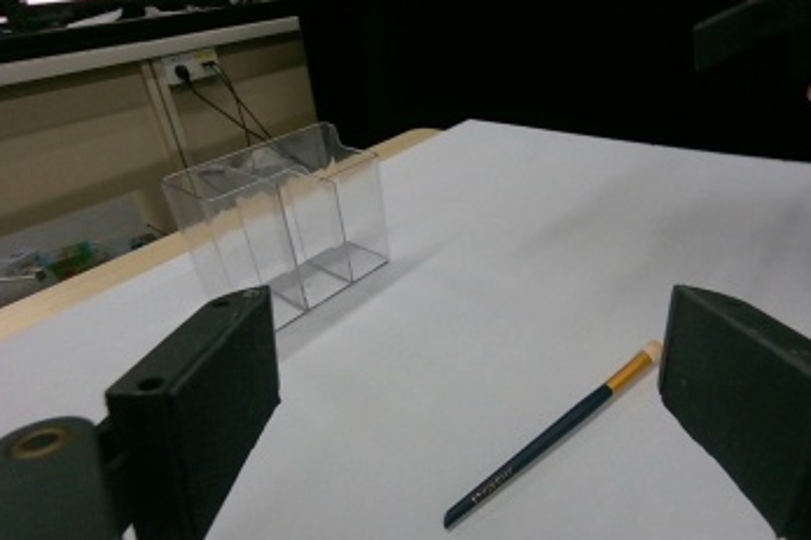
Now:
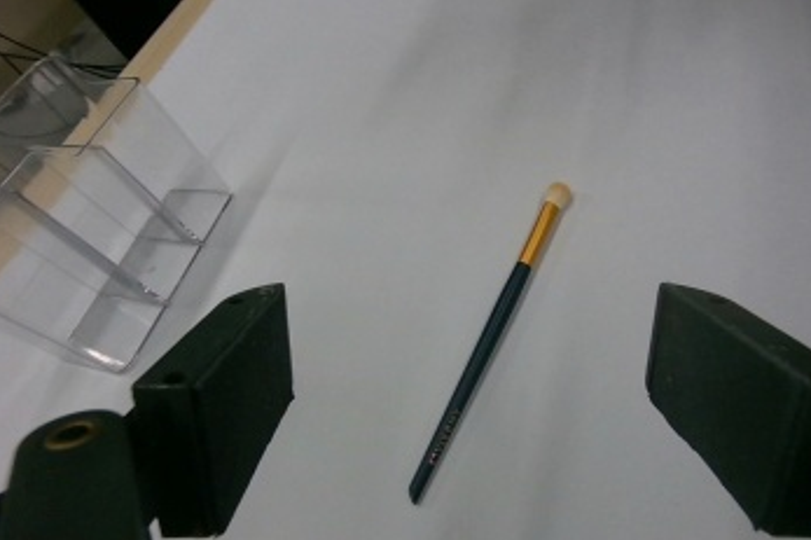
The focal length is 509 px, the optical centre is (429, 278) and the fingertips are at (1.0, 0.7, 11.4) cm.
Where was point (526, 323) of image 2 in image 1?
[595, 433]
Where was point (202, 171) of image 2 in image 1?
[378, 235]
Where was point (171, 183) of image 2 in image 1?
[351, 235]
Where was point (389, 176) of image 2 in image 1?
[517, 291]
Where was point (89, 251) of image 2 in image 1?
[289, 249]
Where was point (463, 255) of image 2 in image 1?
[558, 365]
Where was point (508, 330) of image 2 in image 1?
[577, 431]
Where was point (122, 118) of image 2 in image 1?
[348, 177]
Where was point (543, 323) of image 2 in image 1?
[610, 438]
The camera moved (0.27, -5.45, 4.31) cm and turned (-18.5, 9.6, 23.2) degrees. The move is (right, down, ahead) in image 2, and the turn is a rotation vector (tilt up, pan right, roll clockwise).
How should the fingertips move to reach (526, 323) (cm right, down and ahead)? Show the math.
Match in image 1: (595, 433)
Lens distortion: small
Corrected for the turn = (595, 433) rotated by (18.5, -9.6, -23.2) degrees = (515, 210)
Disparity in y = 210 - 323 = -113 px
Pixels from centre = 210 - 278 = -68 px
Depth = (focal length * move down - pixels from centre * move ahead) / disparity = (509 * (-5.45) - (-68) * 4.31) / (-113) = (-2774.05 - (-293.08)) / (-113) = -2480.97 / (-113) = 22.0 cm
Right of the camera = (x - centre x) * depth / focal length = (526 - 429) * 22.0 / 509 = 4.2 cm
Down from the camera = (y - centre y) * depth / focal length = (323 - 278) * 22.0 / 509 = 1.9 cm
From the fingertips = (right, down, depth) - fingertips = (4.2, 1.9, 22.0) - (1.0, 0.7, 11.4) = (3.2, 1.2, 10.6) cm
If I closed now, would that point be between the fingertips? no
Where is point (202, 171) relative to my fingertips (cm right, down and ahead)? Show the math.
Match in image 1: (378, 235)
Lens distortion: small
Corrected for the turn = (378, 235) rotated by (18.5, -9.6, -23.2) degrees = (234, 104)
Disparity in y = 104 - 171 = -67 px
Pixels from centre = 104 - 278 = -174 px
Depth = (focal length * move down - pixels from centre * move ahead) / disparity = (509 * (-5.45) - (-174) * 4.31) / (-67) = (-2774.05 - (-749.94)) / (-67) = -2024.11 / (-67) = 30.2 cm
Right of the camera ~ -13.6 cm
Down from the camera ~ -6.4 cm
From the fingertips = (right, down, depth) - fingertips = (-13.6, -6.4, 30.2) - (1.0, 0.7, 11.4) = (-14.6, -7.1, 18.8) cm
If I closed now, would that point be between the fingertips? no
